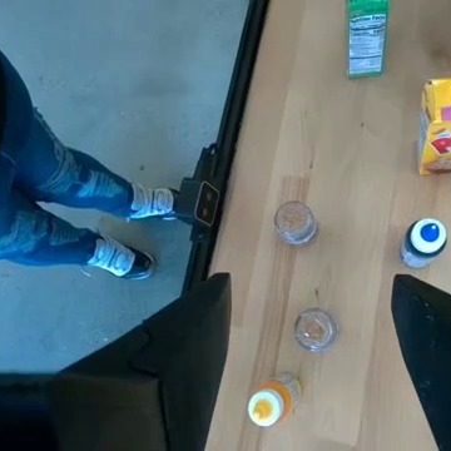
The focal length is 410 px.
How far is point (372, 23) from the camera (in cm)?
39.1
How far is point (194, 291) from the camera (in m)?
0.092
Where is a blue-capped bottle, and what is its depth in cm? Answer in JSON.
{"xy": [425, 237], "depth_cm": 33.2}
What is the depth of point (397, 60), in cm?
48.2
